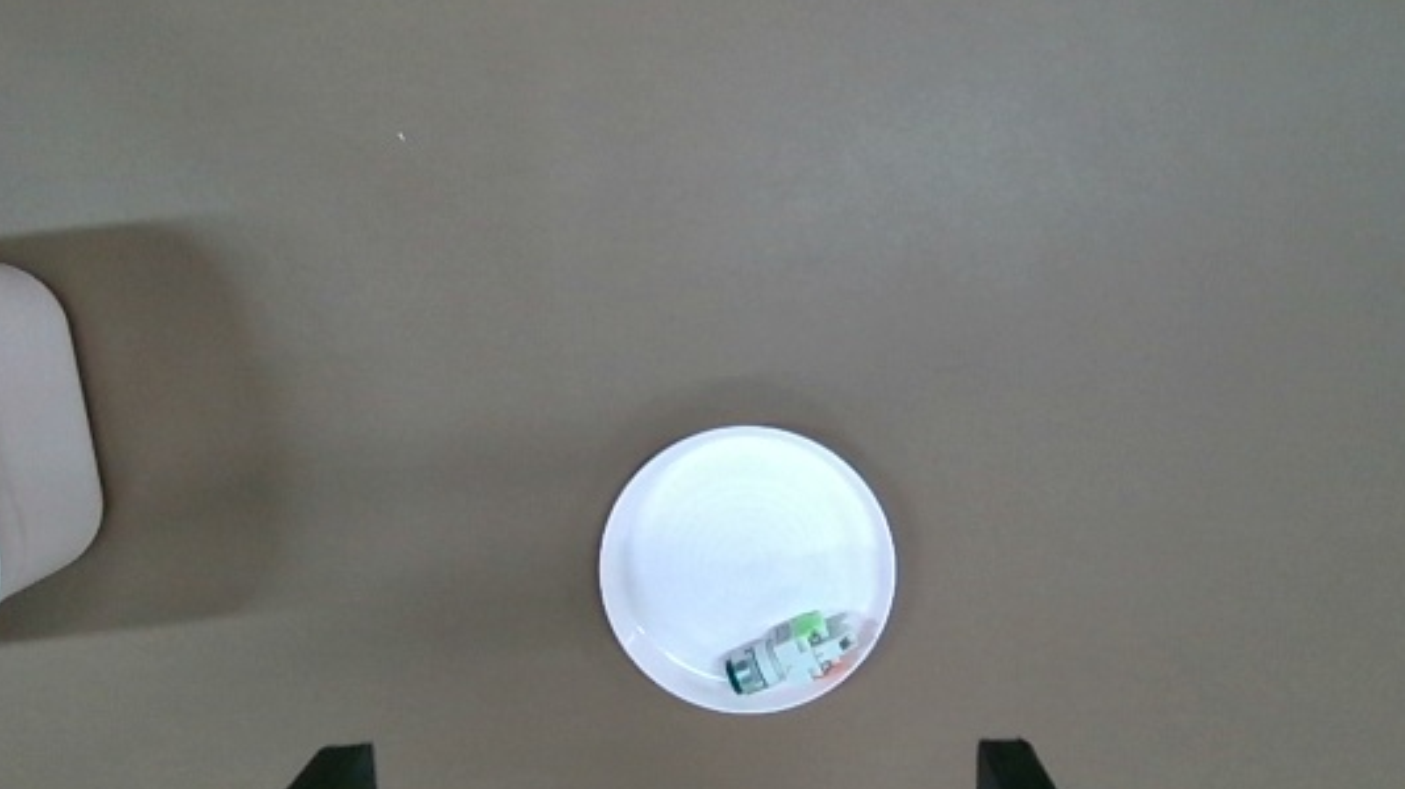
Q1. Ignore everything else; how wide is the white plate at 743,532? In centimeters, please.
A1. 18.3 centimeters

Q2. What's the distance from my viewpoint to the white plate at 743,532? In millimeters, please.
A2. 644 millimeters

